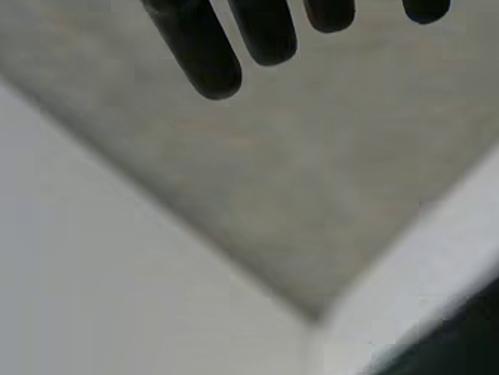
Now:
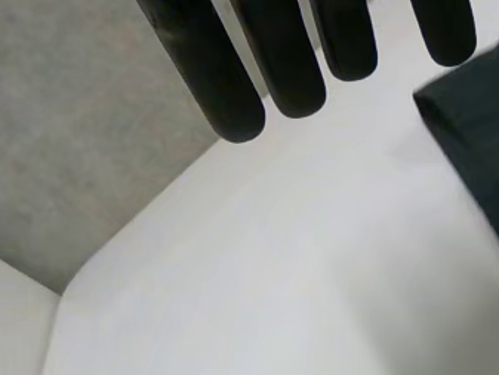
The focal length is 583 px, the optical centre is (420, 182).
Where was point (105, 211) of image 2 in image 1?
[416, 200]
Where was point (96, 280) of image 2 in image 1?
[406, 269]
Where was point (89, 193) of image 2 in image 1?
[403, 181]
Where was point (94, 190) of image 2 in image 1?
[407, 178]
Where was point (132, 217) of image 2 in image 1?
[440, 208]
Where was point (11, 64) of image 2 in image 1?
[348, 53]
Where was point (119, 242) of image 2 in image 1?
[427, 233]
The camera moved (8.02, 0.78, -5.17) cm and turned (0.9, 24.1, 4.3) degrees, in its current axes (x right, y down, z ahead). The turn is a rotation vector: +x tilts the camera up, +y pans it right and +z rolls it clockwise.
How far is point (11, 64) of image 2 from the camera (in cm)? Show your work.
In image 1: (348, 53)
Lens distortion: too large to triangulate
Estimated depth ≈ 53.7 cm
